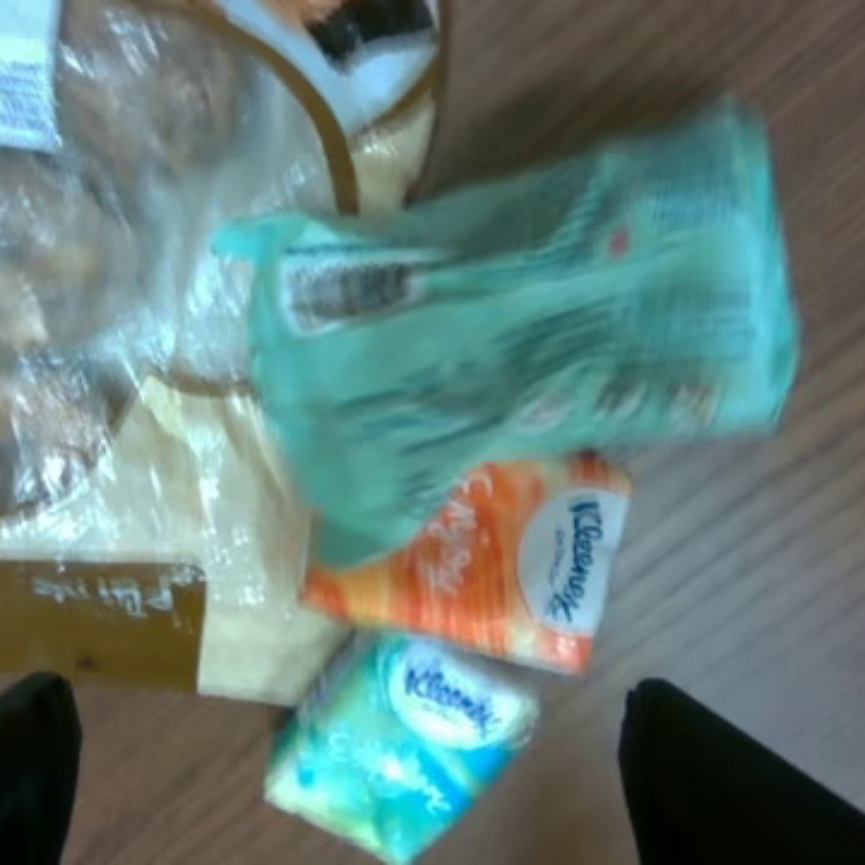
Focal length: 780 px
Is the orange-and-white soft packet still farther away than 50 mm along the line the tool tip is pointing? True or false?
true
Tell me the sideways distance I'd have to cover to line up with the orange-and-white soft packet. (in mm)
33 right
